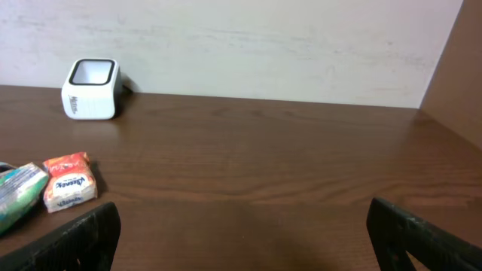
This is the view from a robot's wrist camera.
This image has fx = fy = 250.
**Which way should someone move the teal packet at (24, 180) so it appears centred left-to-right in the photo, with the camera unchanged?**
Right.

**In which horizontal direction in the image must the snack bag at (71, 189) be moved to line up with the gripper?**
Right.

